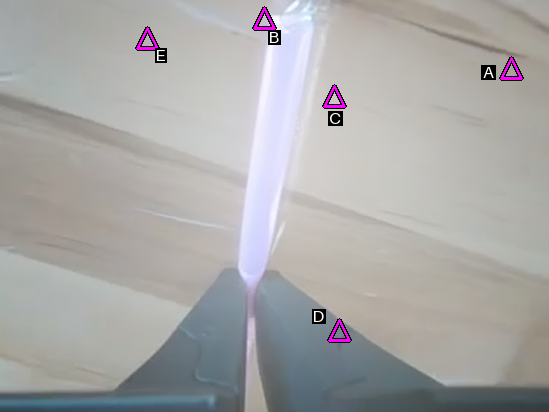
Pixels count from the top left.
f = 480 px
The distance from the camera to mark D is 7.5 cm.
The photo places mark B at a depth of 7.5 cm.
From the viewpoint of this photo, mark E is 7.7 cm away.
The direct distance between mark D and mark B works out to 5.0 cm.
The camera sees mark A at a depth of 8.2 cm.
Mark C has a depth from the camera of 8.4 cm.
